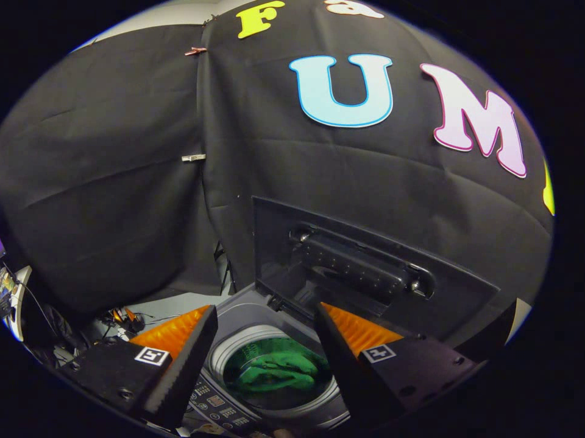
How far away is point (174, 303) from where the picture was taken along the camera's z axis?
3.547ft

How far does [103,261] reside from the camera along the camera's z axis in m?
0.619

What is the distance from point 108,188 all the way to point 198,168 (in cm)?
43.0

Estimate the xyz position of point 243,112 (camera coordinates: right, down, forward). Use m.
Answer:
(-0.173, -0.477, 0.650)

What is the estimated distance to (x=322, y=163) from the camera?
1.957 feet

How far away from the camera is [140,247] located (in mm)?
754

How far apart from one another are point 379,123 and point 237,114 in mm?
525

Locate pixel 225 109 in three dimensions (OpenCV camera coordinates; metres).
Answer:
(-0.262, -0.535, 0.681)

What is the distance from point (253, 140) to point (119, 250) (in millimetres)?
846

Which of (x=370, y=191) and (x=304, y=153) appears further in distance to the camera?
(x=304, y=153)

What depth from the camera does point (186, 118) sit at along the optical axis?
68.6 cm

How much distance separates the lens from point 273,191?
0.744 metres

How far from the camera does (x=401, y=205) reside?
1.682 feet

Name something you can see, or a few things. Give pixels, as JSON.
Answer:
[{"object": "lid", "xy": [359, 267]}, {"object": "washer", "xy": [292, 420]}, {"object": "green clothes", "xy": [277, 371]}]

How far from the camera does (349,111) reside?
0.477m

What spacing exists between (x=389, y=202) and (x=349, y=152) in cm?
20.1

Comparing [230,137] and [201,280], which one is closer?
[230,137]

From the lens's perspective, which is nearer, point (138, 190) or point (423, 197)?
point (423, 197)
